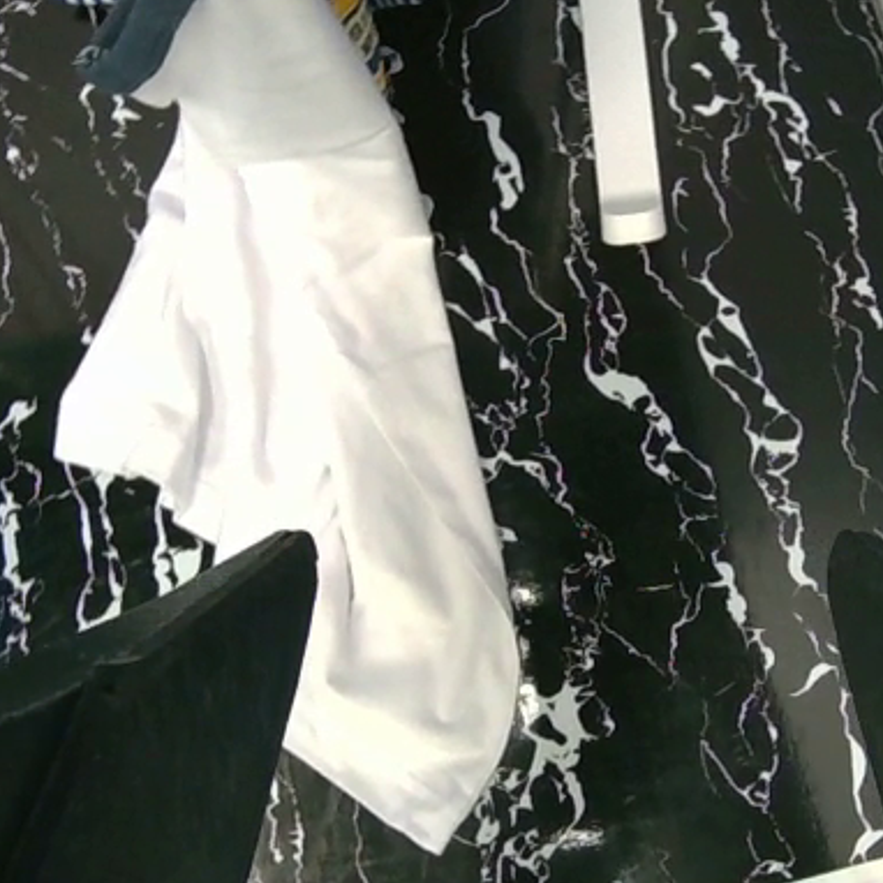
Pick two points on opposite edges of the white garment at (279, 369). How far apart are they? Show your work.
Actual span ≈ 17.7 cm
Edges: (60, 418), (450, 332)
Span in pixels = sqrt((450 - 60)^2 + (418 - 332)^2) = 399 px
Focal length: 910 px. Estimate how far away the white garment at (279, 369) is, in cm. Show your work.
Depth = focal length * actual span / span in pixels = 910 * 17.7 / 399 = 40.4 cm
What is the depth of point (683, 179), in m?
0.446
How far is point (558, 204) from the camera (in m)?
0.443
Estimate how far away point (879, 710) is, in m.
0.125
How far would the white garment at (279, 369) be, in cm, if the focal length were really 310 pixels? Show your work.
Depth = focal length * actual span / span in pixels = 310 * 17.7 / 399 = 13.8 cm
